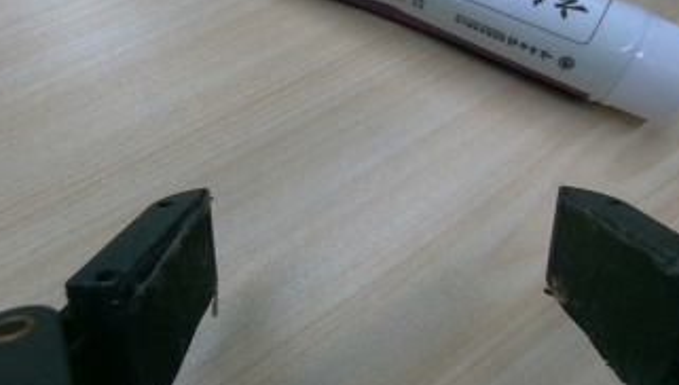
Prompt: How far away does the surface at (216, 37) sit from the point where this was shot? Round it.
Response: 0.16 m

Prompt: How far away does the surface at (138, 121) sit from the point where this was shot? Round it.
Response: 0.14 m

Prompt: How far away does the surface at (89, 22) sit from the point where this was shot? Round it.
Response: 0.16 m

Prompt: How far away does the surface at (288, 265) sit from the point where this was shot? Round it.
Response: 0.12 m

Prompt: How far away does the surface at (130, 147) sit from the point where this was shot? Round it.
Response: 0.14 m

